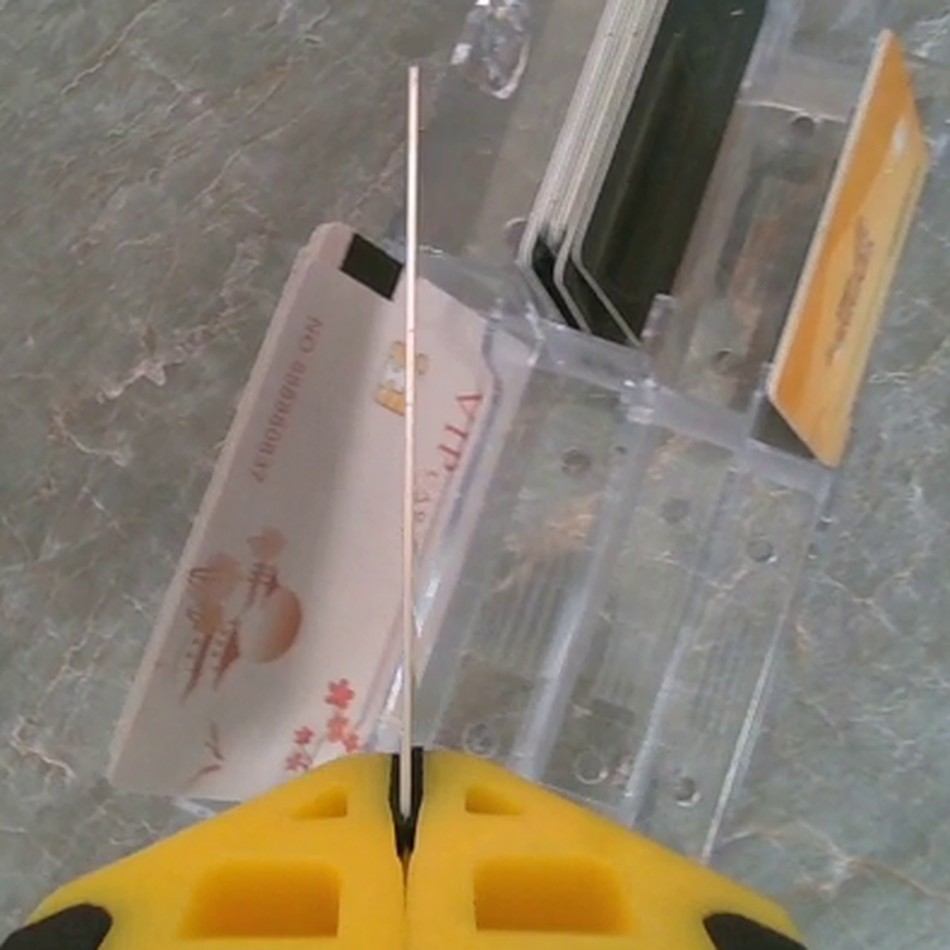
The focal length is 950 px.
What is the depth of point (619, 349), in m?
0.185
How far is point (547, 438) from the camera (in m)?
0.247
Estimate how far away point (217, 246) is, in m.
0.272
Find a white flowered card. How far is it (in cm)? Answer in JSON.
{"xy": [297, 573], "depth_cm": 15.4}
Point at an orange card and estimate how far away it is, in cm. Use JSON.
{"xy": [850, 248], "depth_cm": 20.9}
